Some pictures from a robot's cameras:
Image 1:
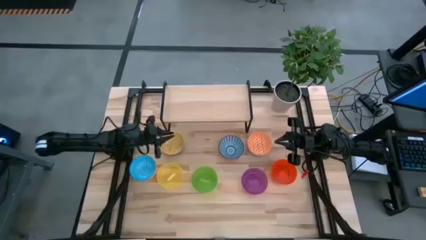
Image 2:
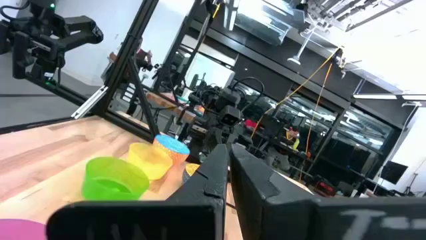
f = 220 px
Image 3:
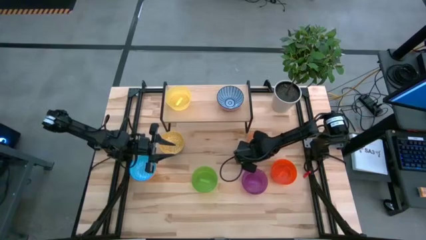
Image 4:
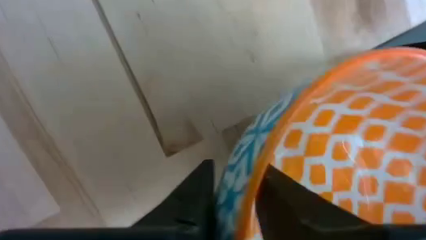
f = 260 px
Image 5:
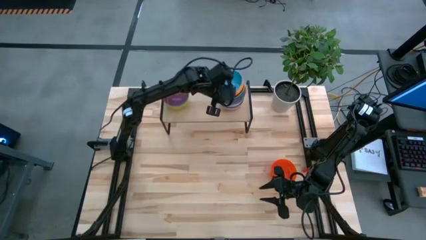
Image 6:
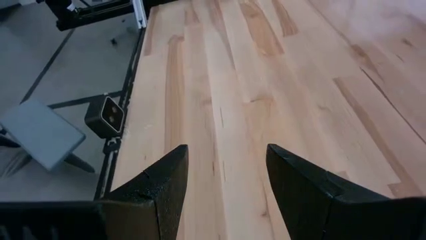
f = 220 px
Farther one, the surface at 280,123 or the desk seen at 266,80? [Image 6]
Out of the surface at 280,123 and the desk seen at 266,80, the one further from the camera is the desk seen at 266,80.
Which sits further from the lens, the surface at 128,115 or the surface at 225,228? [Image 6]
Ranking the surface at 225,228 and the surface at 128,115 by depth, the farther comes out as the surface at 128,115.
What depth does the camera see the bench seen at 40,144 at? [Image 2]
The distance from the camera to the bench seen at 40,144 comes out to 0.44 meters.
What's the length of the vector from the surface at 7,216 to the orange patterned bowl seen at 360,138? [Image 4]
From the surface at 7,216 to the orange patterned bowl seen at 360,138 it is 0.16 meters.
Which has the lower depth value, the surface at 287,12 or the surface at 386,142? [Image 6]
Measured from the camera, the closer of the surface at 287,12 and the surface at 386,142 is the surface at 386,142.
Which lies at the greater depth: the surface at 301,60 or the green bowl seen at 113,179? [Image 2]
Of the surface at 301,60 and the green bowl seen at 113,179, the more remote from the camera is the surface at 301,60.
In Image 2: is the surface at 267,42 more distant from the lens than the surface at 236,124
yep
